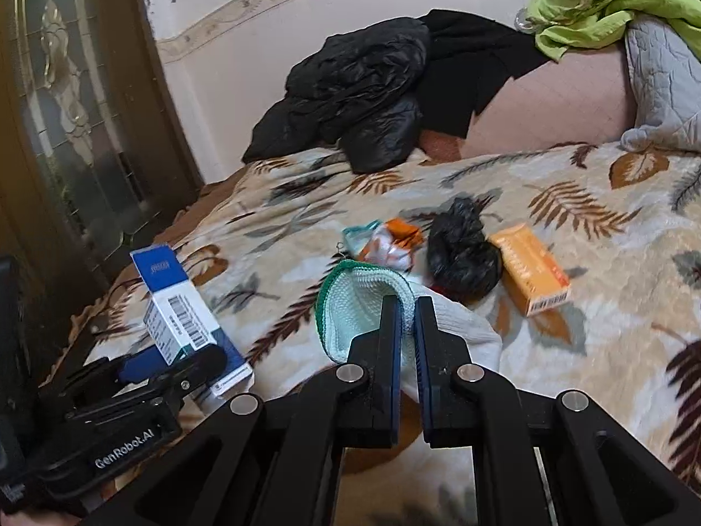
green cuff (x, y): (363,305)
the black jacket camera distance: 66.4 centimeters
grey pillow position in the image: (678,101)
